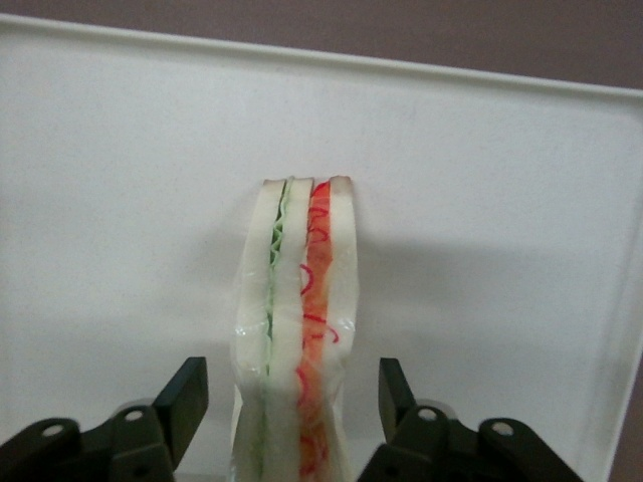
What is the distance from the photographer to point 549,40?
19.4 centimetres

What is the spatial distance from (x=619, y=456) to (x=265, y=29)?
0.321 metres

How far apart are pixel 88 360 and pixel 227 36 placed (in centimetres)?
19.3

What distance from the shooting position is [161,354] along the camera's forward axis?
22.2cm

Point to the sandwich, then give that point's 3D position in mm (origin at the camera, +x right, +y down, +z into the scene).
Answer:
[296,332], at (-10, 32, 144)

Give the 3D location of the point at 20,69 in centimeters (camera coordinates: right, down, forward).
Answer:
(-15.0, -8.7, 19.2)

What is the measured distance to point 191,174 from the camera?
20.4 centimetres

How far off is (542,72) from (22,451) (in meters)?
0.252

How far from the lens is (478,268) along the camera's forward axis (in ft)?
0.707

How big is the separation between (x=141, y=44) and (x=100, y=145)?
0.054 metres

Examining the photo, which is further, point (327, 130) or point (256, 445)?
point (327, 130)

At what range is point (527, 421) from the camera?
23.4 centimetres

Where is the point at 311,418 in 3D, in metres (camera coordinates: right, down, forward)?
(-0.005, 0.064, 0.144)

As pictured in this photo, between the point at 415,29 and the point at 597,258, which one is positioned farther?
the point at 597,258

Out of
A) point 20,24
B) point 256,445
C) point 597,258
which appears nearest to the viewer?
point 256,445

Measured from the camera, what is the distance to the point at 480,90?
19.8cm

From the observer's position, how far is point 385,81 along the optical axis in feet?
0.645

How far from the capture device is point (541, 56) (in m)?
0.195
